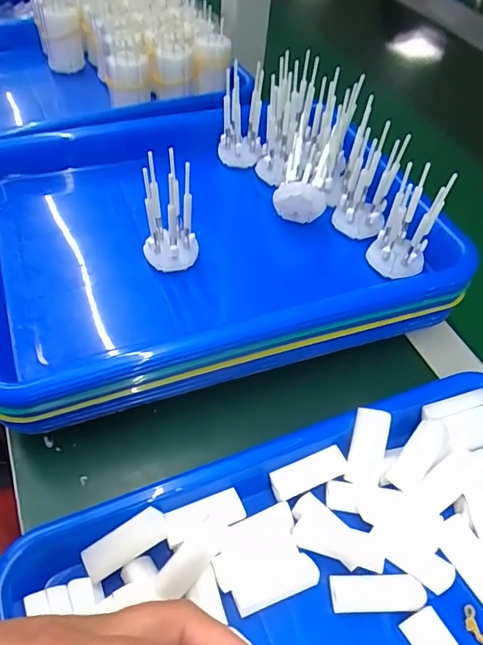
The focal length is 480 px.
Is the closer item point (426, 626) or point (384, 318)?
point (426, 626)

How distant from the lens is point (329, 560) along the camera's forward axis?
0.254m

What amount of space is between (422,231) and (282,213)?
104mm

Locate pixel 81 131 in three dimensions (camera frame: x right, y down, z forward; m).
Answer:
(-0.136, -0.159, 0.417)

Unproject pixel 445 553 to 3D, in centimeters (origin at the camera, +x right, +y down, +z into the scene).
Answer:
(11.2, 12.8, 26.0)

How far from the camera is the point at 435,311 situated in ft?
1.119

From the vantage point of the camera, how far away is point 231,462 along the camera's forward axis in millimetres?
267

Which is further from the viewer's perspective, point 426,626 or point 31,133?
point 31,133

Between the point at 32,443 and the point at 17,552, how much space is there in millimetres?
81

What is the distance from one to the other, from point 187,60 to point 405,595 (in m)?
0.477

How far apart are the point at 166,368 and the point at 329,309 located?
0.105 metres

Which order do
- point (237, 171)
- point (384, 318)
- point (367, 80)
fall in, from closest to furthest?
point (384, 318) → point (367, 80) → point (237, 171)

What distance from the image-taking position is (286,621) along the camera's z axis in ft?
0.784

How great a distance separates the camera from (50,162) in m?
0.409

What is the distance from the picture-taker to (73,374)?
259 millimetres

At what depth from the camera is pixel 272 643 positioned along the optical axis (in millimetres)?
233

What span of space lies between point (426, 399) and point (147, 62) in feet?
1.264

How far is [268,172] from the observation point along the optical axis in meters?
0.419

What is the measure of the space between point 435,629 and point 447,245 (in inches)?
9.45

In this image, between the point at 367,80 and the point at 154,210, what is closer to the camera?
the point at 154,210

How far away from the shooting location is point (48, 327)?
310 millimetres

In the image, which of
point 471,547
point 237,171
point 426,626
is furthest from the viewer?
point 237,171

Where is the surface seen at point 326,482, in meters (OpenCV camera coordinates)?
(0.051, 0.097, 0.283)
